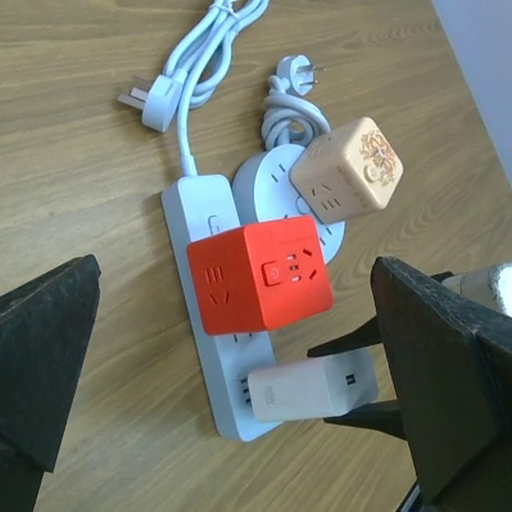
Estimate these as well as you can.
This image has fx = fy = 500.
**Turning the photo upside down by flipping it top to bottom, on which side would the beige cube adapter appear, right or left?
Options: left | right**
right

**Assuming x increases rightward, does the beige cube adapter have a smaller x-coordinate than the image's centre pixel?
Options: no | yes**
no

